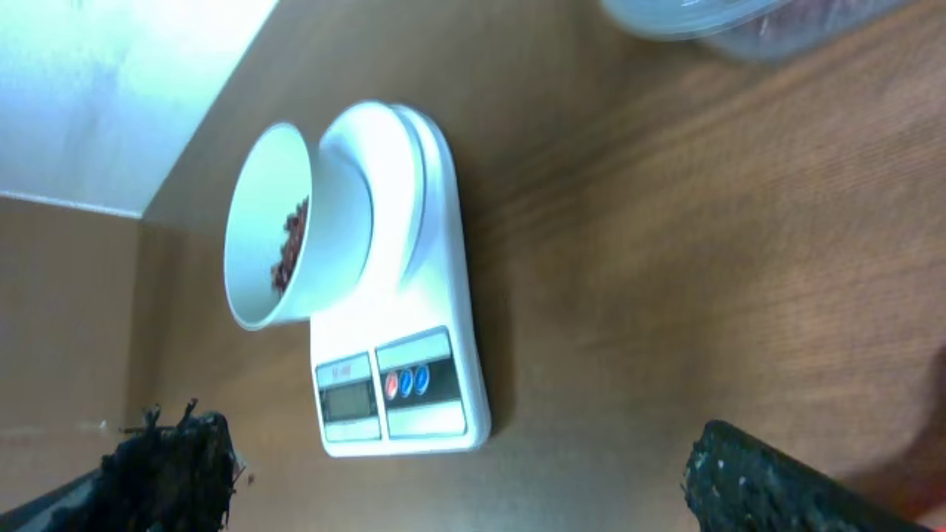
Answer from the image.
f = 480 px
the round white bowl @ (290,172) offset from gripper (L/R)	0.123 m to the left
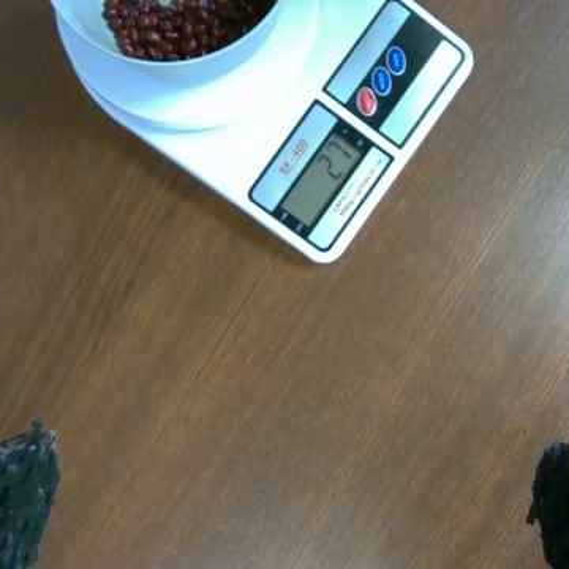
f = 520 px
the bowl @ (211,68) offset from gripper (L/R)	0.045 m to the left
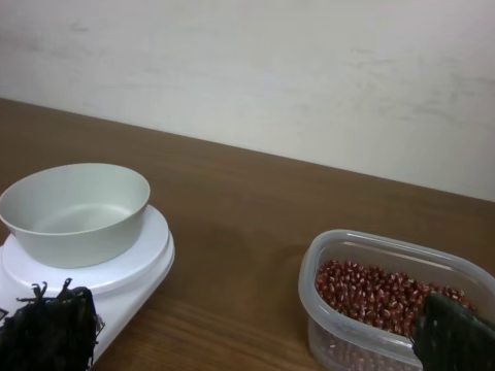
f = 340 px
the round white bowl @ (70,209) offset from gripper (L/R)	0.197 m to the left
